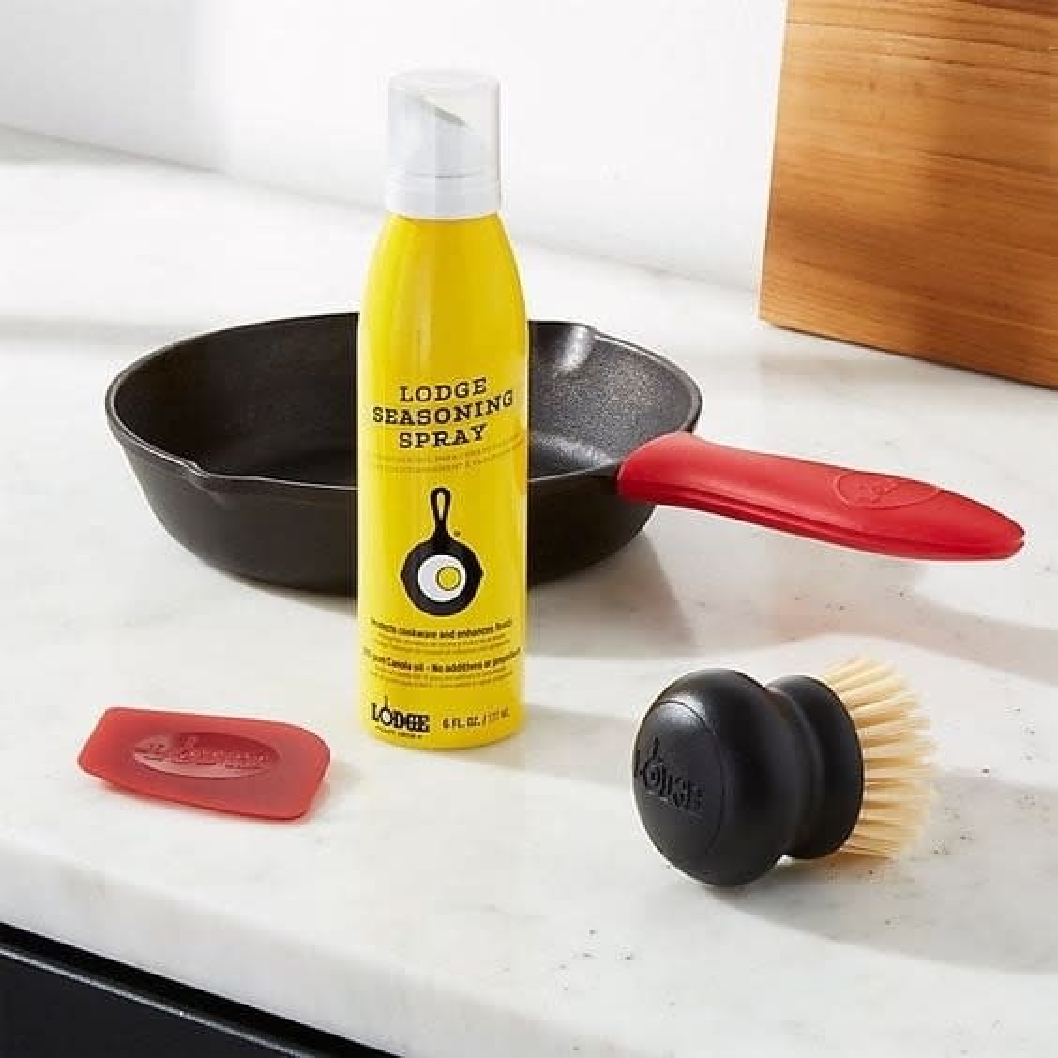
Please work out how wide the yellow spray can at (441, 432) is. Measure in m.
about 0.052 m
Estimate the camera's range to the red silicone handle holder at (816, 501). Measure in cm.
about 116.9 cm
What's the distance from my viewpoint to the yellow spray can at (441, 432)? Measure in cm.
about 106.5 cm
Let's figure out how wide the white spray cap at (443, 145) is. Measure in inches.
about 1.2 in
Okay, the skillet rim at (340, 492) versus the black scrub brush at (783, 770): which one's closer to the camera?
the black scrub brush
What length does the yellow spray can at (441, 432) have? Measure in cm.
about 20.7 cm
